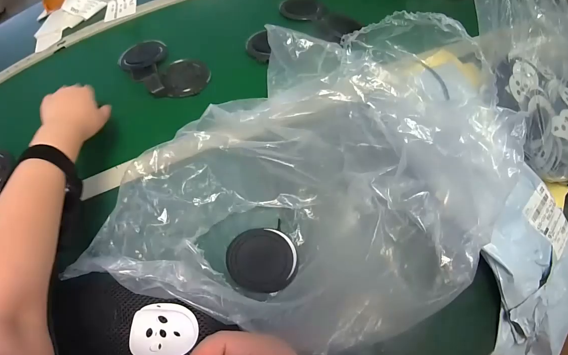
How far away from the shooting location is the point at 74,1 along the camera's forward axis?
22.36 inches

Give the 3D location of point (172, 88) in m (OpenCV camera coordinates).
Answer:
(-0.170, -0.142, 0.450)

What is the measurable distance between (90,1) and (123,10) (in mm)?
130

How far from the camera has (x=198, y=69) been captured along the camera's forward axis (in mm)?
474

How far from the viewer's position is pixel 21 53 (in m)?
0.526

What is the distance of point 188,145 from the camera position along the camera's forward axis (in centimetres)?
31.9

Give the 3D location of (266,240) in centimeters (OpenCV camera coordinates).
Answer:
(-1.6, 6.3, 30.6)

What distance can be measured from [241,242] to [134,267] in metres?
0.109

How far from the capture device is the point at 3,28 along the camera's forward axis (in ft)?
1.919

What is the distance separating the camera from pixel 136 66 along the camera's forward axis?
0.457 m

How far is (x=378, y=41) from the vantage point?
28.4 centimetres

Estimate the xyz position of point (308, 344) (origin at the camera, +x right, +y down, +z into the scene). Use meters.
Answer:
(0.032, 0.158, 0.266)

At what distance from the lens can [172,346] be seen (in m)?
0.219

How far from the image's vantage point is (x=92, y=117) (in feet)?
1.001
